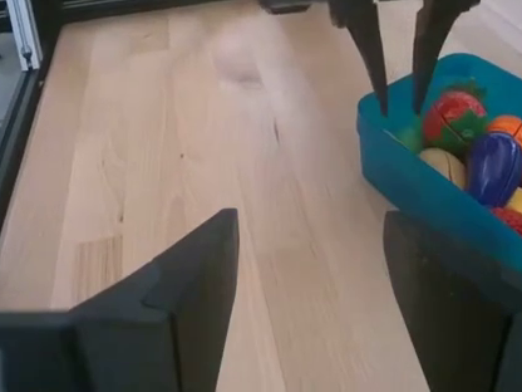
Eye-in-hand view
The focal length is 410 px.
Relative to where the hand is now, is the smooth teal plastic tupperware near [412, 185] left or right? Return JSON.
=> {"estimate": "right"}
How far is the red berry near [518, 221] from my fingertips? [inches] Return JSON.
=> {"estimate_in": 7.5}
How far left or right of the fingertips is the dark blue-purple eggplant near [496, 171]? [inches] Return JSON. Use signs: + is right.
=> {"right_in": 5.2}
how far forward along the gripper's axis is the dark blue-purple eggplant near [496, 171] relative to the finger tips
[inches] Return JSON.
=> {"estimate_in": 6.0}
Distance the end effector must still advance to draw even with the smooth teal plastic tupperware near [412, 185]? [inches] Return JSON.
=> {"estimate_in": 6.6}
